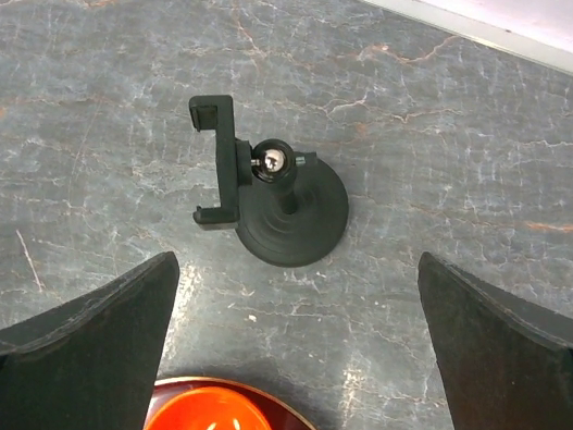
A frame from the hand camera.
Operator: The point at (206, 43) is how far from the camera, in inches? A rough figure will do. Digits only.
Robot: 18
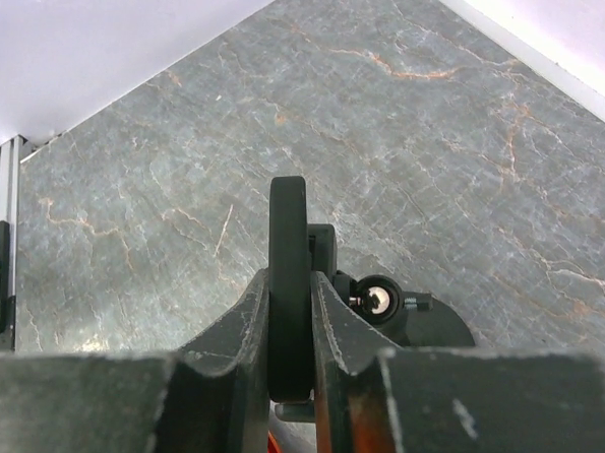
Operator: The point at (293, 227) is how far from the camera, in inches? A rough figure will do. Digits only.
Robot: 5
